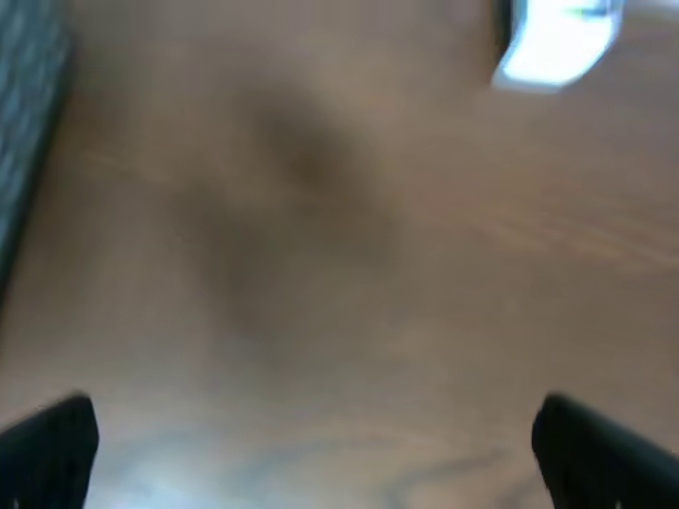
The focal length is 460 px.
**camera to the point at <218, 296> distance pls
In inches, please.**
I'd estimate 14.2 in.

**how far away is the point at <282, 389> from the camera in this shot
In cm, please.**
Looks like 35.1 cm.

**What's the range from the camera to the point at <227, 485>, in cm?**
That's 32.3 cm.

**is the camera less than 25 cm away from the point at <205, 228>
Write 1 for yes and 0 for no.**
0

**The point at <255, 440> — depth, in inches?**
Its depth is about 13.2 in.

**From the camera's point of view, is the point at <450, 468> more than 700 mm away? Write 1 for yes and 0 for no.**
0

